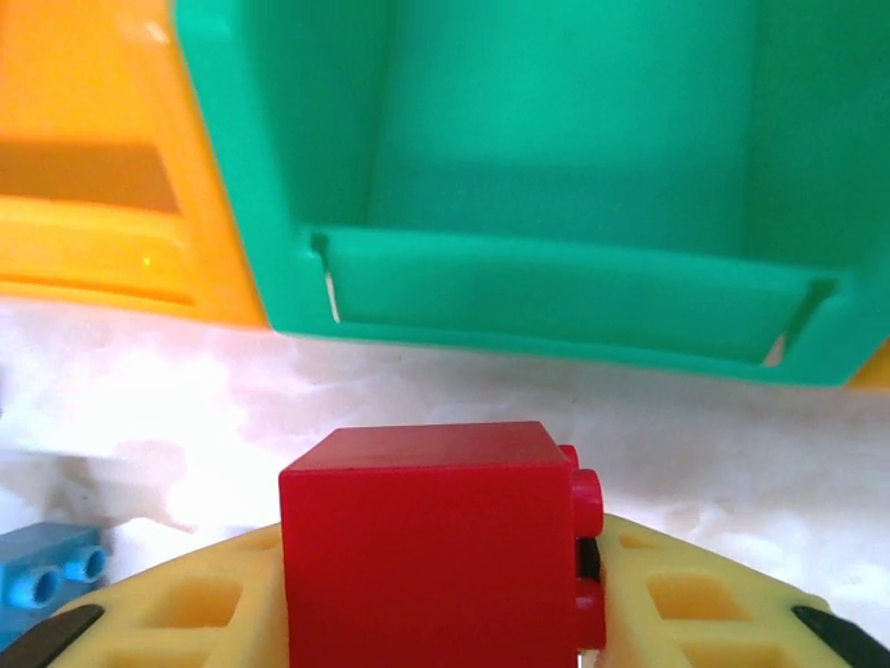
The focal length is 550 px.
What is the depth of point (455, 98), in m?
0.151
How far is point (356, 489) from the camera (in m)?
0.071
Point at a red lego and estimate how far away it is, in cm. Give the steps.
Pixel: (431, 546)
Edge pixels: (283, 548), (578, 544)
Apparent size = √((578 - 283)² + (548 - 544)²) = 295 px
Real size ≈ 3.9 cm
Depth = focal length × real size / apparent size = 550 × 3.9 / 295 = 7.3 cm
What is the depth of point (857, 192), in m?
0.097
